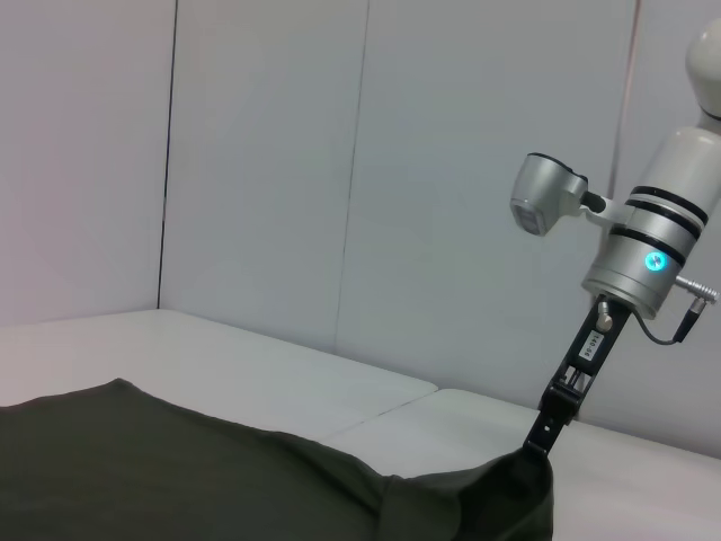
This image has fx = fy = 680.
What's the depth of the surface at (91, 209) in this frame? It's 111.3 cm away.
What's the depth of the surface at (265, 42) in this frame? It's 110.0 cm away.
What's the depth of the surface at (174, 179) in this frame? It's 121.8 cm away.
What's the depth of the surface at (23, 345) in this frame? It's 94.8 cm away.
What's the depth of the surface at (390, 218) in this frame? It's 101.0 cm away.
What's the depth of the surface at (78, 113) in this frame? It's 106.2 cm away.
